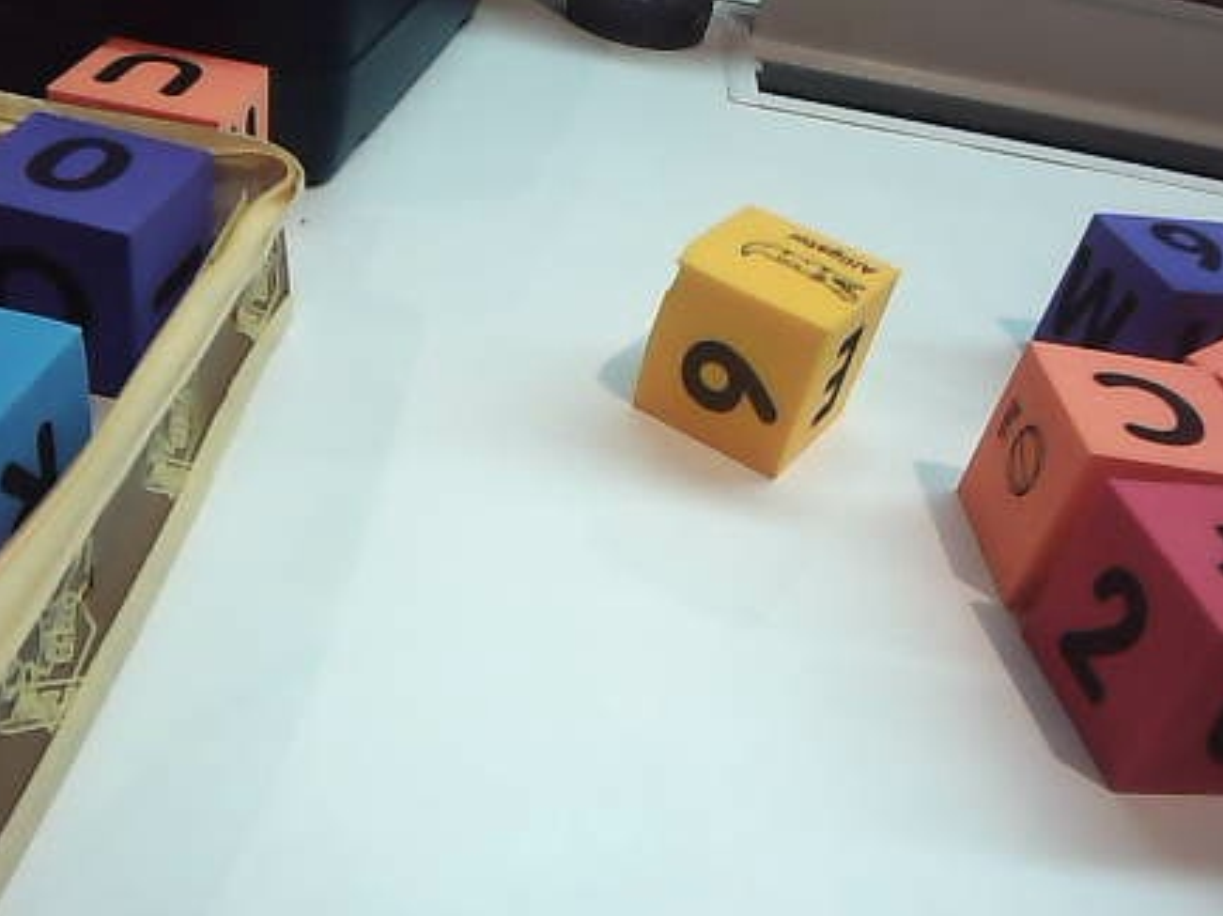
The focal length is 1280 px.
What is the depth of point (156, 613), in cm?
28.2
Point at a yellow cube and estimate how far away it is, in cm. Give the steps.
Pixel: (776, 308)
Edge pixels: (713, 445), (808, 228)
Size in the image = sqrt((808 - 713)^2 + (445 - 228)^2) = 237 px
Physical size ≈ 6.8 cm
Distance = focal length * physical size / size in the image = 1280 * 6.8 / 237 = 36.7 cm
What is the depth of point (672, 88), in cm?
59.2
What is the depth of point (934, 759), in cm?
28.5
